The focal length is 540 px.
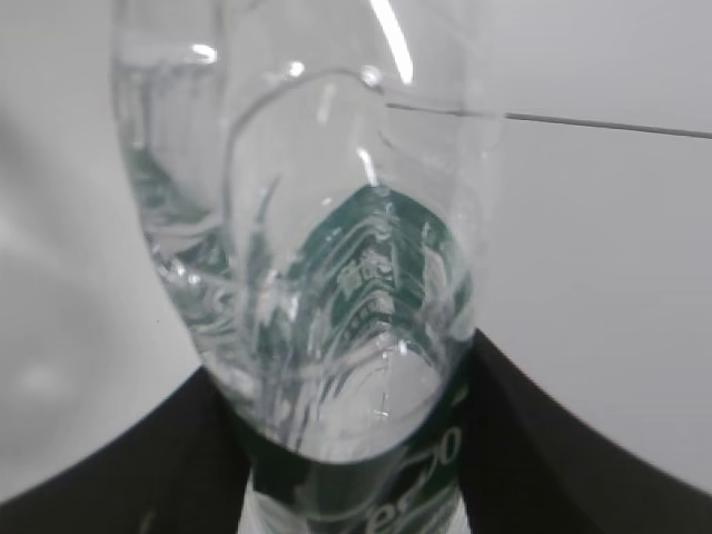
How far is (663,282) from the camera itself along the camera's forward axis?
422 millimetres

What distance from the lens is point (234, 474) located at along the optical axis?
97mm

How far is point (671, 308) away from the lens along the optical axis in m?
0.41

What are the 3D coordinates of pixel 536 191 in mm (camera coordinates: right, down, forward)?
(154, -48, 472)

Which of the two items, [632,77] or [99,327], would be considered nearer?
[99,327]

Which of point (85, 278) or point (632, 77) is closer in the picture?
point (85, 278)

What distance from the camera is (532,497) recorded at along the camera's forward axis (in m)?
0.07

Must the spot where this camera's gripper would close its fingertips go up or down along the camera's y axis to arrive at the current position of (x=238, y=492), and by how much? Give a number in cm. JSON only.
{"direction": "down", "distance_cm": 2.0}

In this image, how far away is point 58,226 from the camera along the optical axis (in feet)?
0.74

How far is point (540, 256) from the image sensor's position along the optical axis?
449mm

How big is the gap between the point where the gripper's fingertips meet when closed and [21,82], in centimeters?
17.0

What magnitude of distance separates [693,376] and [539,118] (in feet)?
0.82

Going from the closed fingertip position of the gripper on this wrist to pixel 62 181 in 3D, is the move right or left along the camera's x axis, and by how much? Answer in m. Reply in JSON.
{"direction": "left", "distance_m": 0.120}

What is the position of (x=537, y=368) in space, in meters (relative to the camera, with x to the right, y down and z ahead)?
(0.136, 0.092, 0.415)

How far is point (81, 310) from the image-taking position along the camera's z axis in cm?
24.6

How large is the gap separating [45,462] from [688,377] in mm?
406

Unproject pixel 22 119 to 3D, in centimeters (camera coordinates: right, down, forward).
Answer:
(-12.5, -4.7, 20.5)

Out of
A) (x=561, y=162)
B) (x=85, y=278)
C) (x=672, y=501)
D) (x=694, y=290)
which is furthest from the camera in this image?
(x=561, y=162)

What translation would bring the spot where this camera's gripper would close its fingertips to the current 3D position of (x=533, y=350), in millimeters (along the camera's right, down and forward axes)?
(135, 54, 299)

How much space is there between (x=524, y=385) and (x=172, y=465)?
0.06m

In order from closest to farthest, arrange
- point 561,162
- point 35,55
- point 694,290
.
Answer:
1. point 35,55
2. point 694,290
3. point 561,162

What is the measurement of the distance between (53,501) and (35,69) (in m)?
0.20

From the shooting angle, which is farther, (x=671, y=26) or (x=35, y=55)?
(x=671, y=26)

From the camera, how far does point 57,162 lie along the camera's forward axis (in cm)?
22.3

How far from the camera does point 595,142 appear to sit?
18.58 inches

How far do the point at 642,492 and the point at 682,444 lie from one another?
0.39m

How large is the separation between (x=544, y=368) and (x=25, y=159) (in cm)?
35.9
